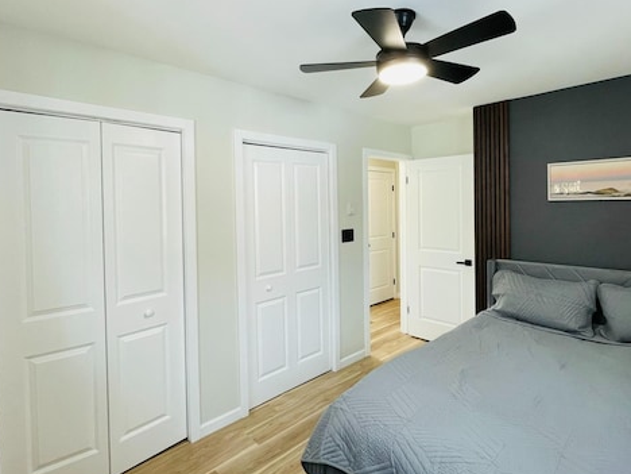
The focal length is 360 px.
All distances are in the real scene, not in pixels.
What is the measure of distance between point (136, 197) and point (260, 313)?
1237 millimetres

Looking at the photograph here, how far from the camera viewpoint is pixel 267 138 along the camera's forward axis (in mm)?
2681

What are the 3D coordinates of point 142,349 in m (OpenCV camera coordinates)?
(-1.03, 0.66, 2.25)

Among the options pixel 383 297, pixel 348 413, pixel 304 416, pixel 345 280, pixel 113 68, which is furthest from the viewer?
pixel 383 297

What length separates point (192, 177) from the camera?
2.33 m

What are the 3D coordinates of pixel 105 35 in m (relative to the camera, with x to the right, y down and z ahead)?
(-1.07, -1.04, 1.81)

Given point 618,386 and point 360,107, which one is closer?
point 618,386

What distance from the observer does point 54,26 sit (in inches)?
67.6

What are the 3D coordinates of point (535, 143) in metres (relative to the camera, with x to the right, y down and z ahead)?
(1.89, -0.80, 2.94)

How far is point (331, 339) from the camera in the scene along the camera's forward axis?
3313 mm

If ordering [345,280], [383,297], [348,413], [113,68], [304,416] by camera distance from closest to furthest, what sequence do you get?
[348,413], [113,68], [304,416], [345,280], [383,297]

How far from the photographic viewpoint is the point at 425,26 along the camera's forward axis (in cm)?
169

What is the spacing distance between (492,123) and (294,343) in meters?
2.61

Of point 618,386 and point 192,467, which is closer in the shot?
point 618,386

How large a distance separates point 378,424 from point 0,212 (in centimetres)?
197

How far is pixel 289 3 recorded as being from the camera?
1514 mm

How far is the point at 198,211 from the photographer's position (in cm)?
239

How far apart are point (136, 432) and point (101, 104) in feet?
6.23

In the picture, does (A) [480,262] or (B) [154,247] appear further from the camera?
(A) [480,262]

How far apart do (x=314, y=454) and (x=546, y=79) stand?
9.35ft

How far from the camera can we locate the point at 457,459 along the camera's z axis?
51.7 inches

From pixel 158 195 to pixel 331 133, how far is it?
156 centimetres

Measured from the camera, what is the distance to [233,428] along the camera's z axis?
2.60 m
